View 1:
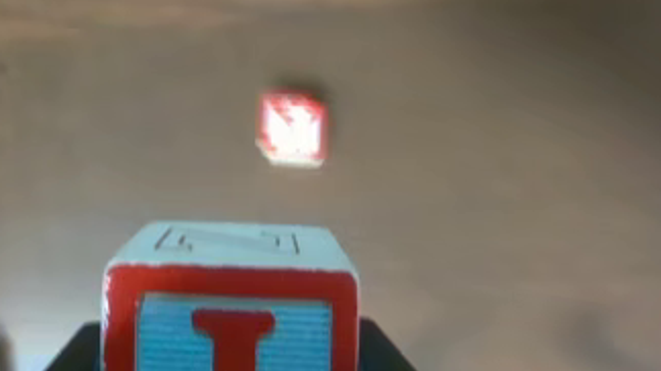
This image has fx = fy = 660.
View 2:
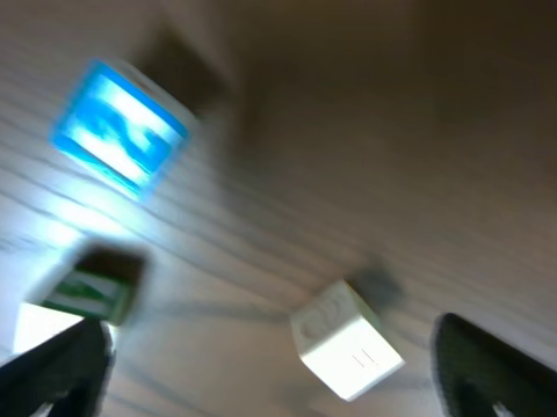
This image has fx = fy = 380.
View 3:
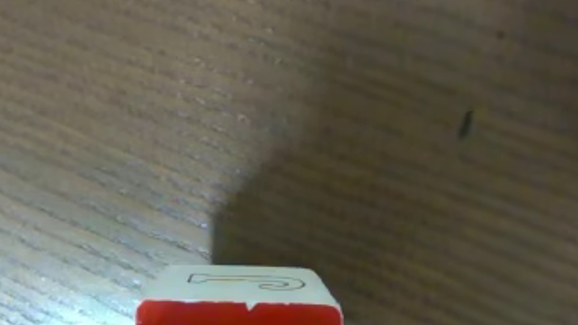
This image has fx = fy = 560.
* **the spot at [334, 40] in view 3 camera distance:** 0.120 m
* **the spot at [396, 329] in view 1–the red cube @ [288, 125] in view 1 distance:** 0.129 m
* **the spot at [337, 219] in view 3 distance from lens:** 0.120 m
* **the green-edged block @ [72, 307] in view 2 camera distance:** 0.135 m
